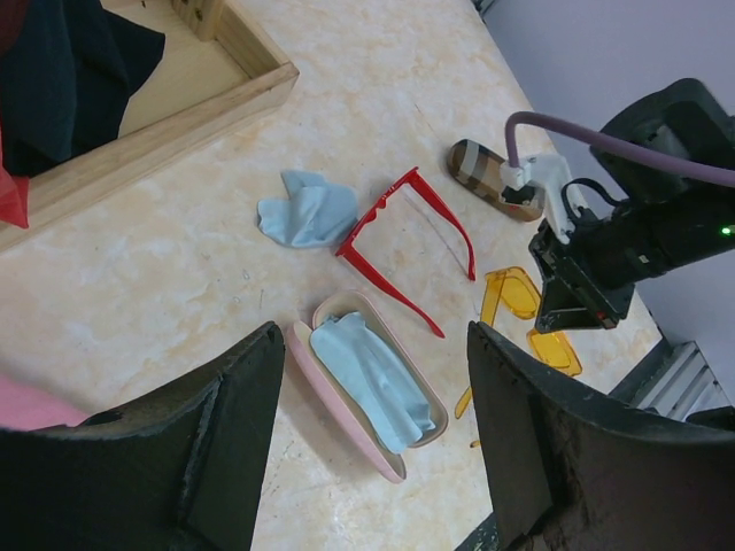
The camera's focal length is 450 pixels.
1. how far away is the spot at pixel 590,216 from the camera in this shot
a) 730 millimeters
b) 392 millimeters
b) 392 millimeters
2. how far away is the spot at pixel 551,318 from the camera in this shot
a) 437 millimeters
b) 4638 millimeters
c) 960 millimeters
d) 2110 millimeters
a) 437 millimeters
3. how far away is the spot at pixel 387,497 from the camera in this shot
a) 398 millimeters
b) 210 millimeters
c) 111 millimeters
a) 398 millimeters
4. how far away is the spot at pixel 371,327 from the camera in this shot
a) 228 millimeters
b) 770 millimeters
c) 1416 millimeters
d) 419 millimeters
d) 419 millimeters
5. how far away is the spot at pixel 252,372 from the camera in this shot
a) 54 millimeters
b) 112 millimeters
b) 112 millimeters
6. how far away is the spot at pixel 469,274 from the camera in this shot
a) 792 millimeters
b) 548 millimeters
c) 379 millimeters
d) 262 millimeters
b) 548 millimeters
